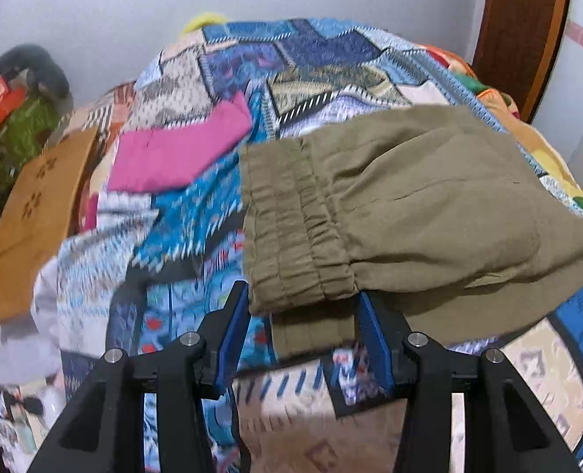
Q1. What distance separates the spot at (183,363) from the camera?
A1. 66 mm

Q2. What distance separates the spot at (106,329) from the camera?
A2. 200 mm

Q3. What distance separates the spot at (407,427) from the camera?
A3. 48 mm

